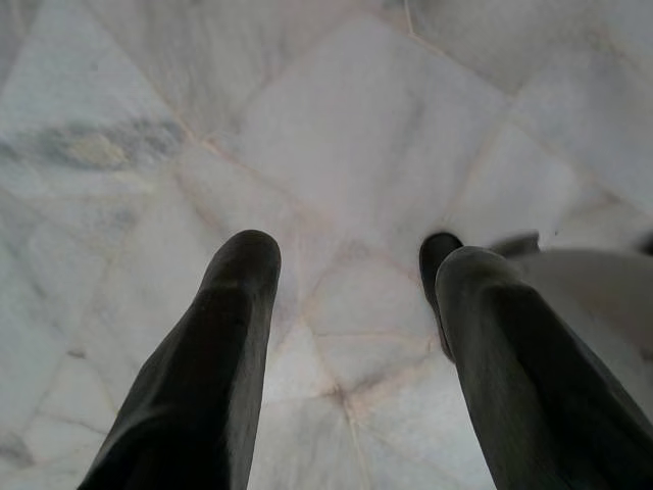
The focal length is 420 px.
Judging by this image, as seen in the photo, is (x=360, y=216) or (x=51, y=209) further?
(x=51, y=209)

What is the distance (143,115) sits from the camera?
66.1cm

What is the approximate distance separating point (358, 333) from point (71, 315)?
0.489m

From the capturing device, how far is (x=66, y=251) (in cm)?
69.9

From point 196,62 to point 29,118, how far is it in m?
0.306

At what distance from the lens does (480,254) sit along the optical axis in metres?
0.096

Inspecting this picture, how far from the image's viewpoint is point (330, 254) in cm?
64.0

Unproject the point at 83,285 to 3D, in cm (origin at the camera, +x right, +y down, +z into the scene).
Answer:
(-41.4, 6.9, 69.9)

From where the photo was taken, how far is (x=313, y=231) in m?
0.641

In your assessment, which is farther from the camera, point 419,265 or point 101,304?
point 101,304

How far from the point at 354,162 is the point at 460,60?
210 millimetres

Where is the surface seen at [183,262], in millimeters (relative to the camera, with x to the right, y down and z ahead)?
(-234, 30, 670)

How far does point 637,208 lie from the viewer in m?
0.587

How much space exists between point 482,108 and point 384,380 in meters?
0.431

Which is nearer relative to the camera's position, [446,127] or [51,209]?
[446,127]

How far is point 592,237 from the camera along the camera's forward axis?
596mm

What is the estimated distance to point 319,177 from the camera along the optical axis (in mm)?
633

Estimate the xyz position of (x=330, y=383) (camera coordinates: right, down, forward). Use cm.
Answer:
(0.3, 21.9, 65.6)

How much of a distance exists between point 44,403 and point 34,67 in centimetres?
57.6

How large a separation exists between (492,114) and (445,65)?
0.098m

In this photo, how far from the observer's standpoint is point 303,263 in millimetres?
646
